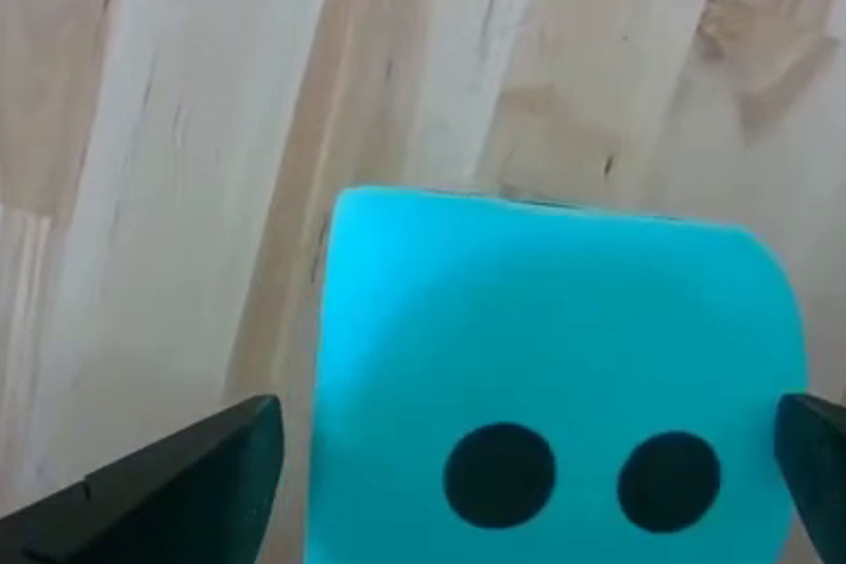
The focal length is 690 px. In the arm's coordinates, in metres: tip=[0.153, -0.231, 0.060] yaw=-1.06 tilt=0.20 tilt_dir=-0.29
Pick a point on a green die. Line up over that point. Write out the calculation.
Green die: pixel (552, 400)
Going straight down, the gripper lands at: (533, 419)
Offset right in the picture ≈ 0.000 m
Offset up in the picture ≈ 0.007 m
Picture right, in the arm's axes = (cos(yaw), sin(yaw)) = (cos(-1.06), sin(-1.06)) = (0.489, -0.872)
Picture up, in the arm's axes = (-sin(yaw), cos(yaw)) = (0.872, 0.489)
Move = offset right × picture right + offset up × picture up = 0.000 × (0.489, -0.872) + 0.007 × (0.872, 0.489) = (0.006, 0.003) m
Target = tip + move = (0.153, -0.231) + (0.006, 0.003) = (0.159, -0.228) m
Distance to move = √(0.006² + 0.003²) = 0.007 m
Lined up before moving (within 0.02 m)? 0.007 < 0.02, so yes
